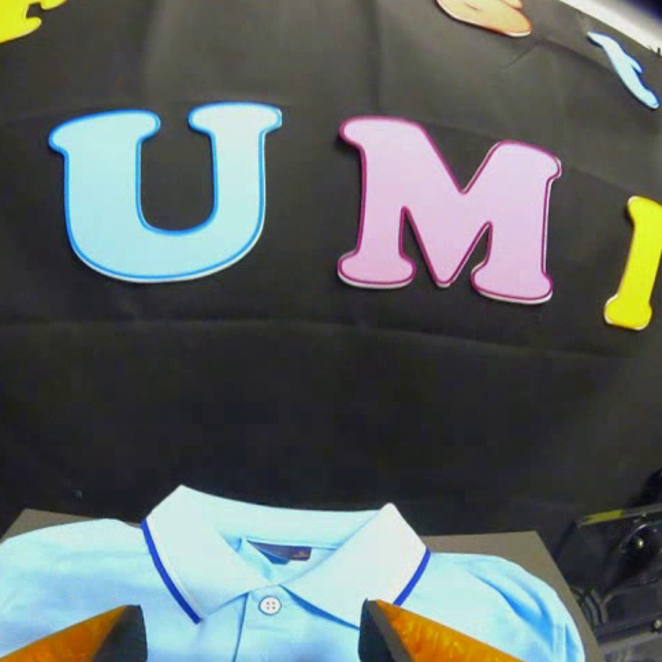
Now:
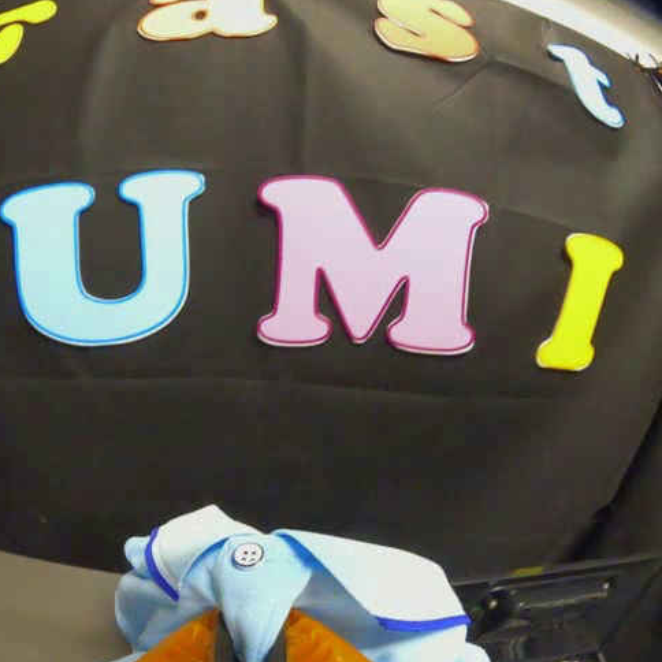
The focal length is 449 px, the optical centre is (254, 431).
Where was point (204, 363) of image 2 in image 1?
[275, 305]
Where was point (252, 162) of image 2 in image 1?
[329, 102]
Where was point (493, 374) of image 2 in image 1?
[565, 327]
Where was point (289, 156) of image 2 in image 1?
[368, 99]
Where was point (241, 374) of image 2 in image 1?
[316, 317]
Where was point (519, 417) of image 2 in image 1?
[588, 374]
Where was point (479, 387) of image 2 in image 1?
[553, 340]
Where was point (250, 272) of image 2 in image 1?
[328, 212]
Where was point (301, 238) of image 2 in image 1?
[385, 177]
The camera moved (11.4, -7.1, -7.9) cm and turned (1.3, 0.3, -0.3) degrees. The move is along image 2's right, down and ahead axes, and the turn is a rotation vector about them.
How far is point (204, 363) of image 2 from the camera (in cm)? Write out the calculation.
Same point in image 1: (275, 305)
Lens distortion: too large to triangulate
Depth ≈ 70.6 cm
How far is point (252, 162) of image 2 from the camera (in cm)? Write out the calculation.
Same point in image 1: (329, 102)
Lens distortion: too large to triangulate
Depth ≈ 54.6 cm
